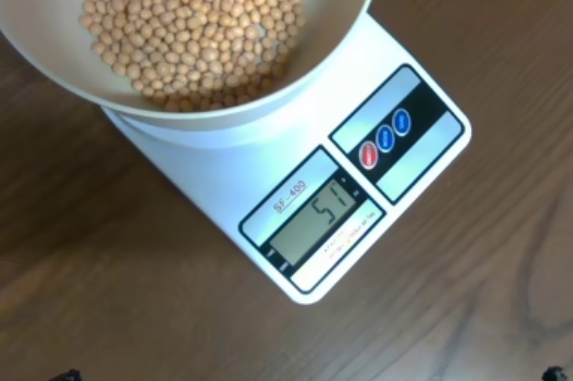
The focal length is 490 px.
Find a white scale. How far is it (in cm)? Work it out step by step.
Position in the image: (325, 168)
Opposite edges: (205, 211), (385, 32)
Size in the image = √((385 - 205)² + (211 - 32)²) = 254 px
True size ≈ 14.9 cm
Distance = focal length × true size / size in the image = 490 × 14.9 / 254 = 28.7 cm
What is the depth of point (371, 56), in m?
0.285
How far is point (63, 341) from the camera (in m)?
0.269
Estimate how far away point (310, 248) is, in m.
0.273
